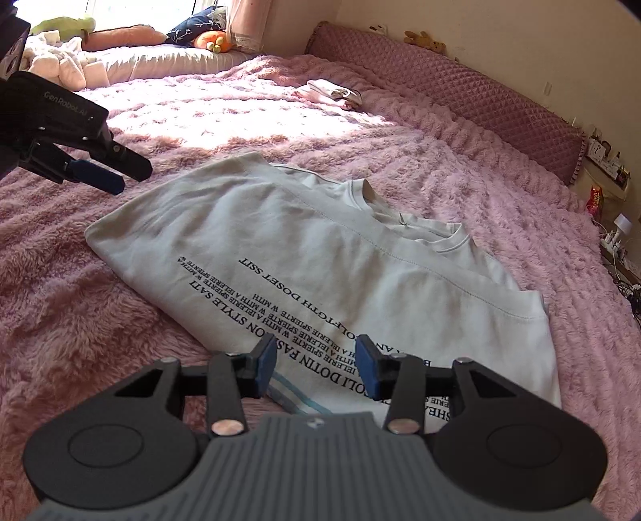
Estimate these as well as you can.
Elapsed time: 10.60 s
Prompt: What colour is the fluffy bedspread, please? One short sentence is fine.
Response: The fluffy bedspread is pink.

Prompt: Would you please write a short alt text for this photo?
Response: Gripper facing a printed garment on a bed

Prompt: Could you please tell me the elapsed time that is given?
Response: 10.60 s

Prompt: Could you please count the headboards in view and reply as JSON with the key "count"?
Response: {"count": 1}

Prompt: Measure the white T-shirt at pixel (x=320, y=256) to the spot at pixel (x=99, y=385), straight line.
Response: about 218 mm

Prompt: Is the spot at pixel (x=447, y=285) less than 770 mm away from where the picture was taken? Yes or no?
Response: yes

